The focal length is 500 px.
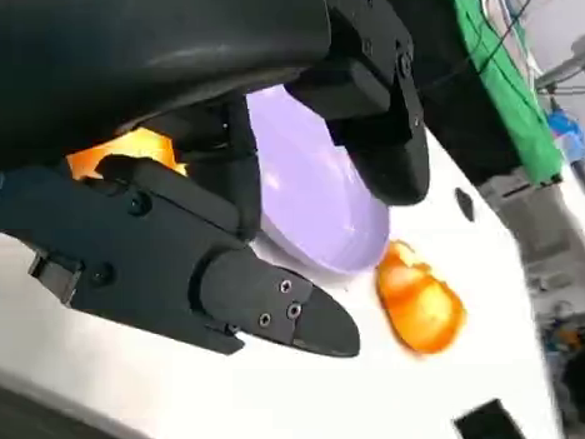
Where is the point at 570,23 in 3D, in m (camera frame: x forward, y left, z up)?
(1.740, -1.060, 0.752)

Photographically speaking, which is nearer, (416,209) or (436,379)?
(436,379)

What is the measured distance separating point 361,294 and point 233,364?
15.4 cm

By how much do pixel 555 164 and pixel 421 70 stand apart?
12.73 inches

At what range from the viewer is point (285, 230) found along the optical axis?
12.91 inches

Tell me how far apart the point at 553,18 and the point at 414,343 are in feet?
5.99

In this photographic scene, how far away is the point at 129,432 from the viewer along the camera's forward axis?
231 mm

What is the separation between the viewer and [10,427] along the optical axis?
78.3cm

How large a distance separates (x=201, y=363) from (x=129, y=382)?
0.138 ft

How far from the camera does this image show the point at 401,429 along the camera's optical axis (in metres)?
0.37

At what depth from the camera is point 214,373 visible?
27.3 cm

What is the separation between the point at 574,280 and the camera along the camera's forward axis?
207.5cm

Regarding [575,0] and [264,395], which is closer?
[264,395]

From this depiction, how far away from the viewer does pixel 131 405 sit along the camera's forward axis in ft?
0.77

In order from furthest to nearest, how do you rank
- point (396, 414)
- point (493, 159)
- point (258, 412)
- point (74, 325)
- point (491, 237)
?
point (493, 159), point (491, 237), point (396, 414), point (258, 412), point (74, 325)

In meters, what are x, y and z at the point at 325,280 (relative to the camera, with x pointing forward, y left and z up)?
(0.378, -0.026, -0.046)

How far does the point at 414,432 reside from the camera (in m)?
0.38
